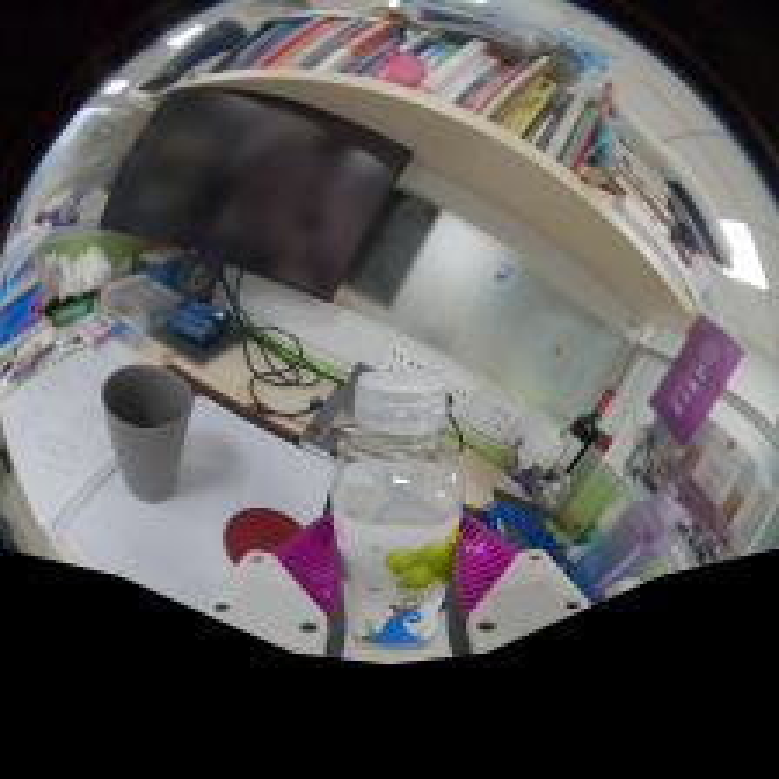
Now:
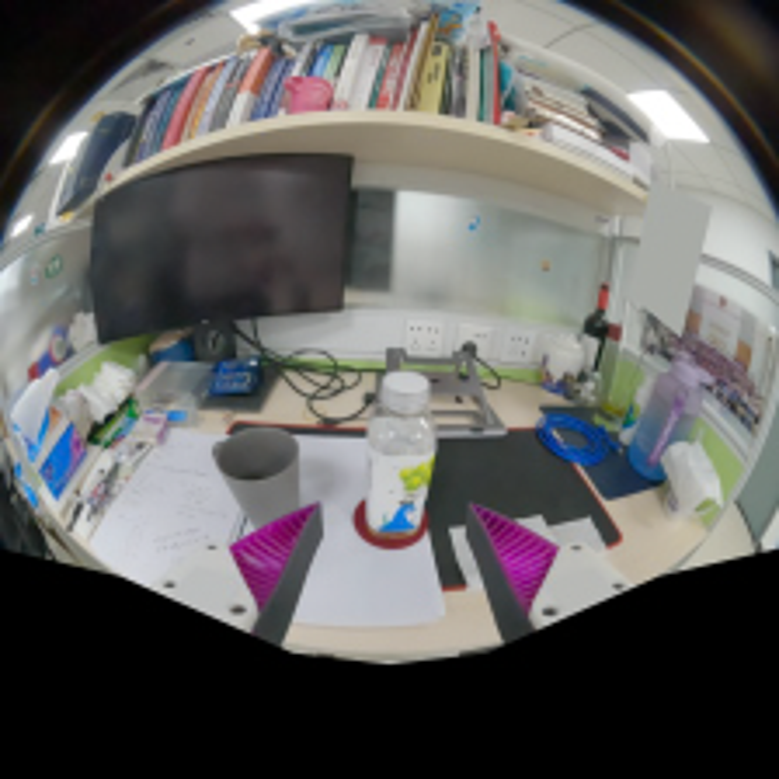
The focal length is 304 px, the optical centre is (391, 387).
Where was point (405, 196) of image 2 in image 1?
[446, 218]
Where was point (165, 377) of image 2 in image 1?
[135, 288]
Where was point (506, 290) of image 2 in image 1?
[507, 356]
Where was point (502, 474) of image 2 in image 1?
hidden
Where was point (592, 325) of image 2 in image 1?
[582, 426]
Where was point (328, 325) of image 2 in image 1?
[311, 313]
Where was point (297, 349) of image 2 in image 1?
[270, 324]
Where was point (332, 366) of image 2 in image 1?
[295, 356]
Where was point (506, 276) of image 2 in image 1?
[513, 342]
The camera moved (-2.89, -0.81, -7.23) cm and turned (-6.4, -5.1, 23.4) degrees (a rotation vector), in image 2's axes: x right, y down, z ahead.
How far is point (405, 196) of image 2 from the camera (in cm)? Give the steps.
In image 1: (446, 218)
Lens distortion: too large to triangulate
Depth by eye ≈ 53.9 cm
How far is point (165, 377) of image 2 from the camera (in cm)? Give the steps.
In image 1: (135, 288)
Lens distortion: too large to triangulate
Depth by eye ≈ 46.8 cm
